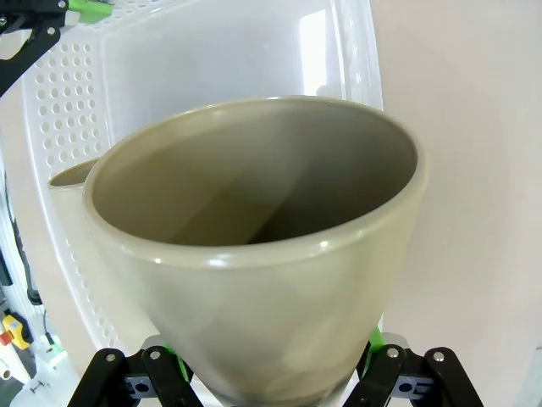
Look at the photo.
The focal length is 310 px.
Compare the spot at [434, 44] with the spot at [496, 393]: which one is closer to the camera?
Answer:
The spot at [434, 44].
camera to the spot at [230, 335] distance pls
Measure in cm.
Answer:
6.1 cm.
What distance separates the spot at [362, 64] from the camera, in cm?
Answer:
17.6 cm.
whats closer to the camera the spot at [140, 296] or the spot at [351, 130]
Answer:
The spot at [140, 296].
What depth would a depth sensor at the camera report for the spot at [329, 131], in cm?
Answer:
10.5 cm.
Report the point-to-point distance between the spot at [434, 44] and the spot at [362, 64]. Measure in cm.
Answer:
5.3 cm.
